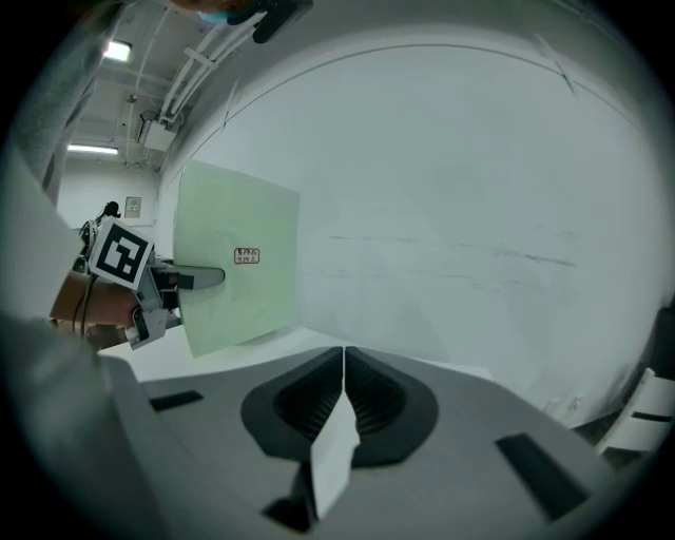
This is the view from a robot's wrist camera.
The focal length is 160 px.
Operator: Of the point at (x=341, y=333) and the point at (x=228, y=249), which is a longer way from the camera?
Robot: The point at (x=341, y=333)
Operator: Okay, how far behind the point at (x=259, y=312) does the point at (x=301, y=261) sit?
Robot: 41.3 centimetres
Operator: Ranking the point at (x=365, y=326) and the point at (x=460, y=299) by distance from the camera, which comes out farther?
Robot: The point at (x=365, y=326)
